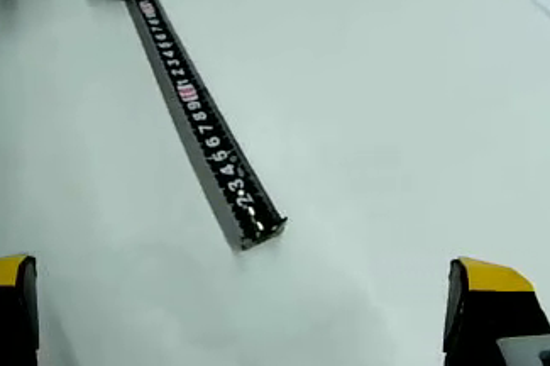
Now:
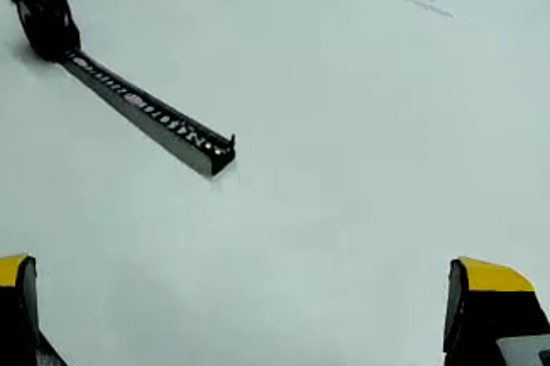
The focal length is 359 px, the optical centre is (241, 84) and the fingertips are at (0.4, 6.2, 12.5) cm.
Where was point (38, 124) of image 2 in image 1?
[71, 81]
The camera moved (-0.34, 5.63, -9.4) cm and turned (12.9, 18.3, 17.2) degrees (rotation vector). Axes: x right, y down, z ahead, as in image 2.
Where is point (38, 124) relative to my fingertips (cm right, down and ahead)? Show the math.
Same point in image 1: (71, 81)
Lens distortion: noticeable, but triangulation still works here
Corrected for the turn = (71, 81) rotated by (-12.9, -18.3, -17.2) degrees = (-90, 260)
Shift in y = 260 - 124 = 136 px
Pixels from centre = 260 - 84 = 176 px
Depth = (focal length * move down - pixels from centre * move ahead) / shift = (359 * 5.63 - 176 * (-9.4)) / 136 = (2021.17 - (-1654.4)) / 136 = 3675.57 / 136 = 27.0 cm
Right of the camera ≈ -17.4 cm
Down from the camera ≈ 3.4 cm
From the fingertips = (right, down, depth) - fingertips = (-17.4, 3.4, 27.0) - (0.4, 6.2, 12.5) = (-17.8, -2.8, 14.5) cm
Is that point where the fingertips would close? no
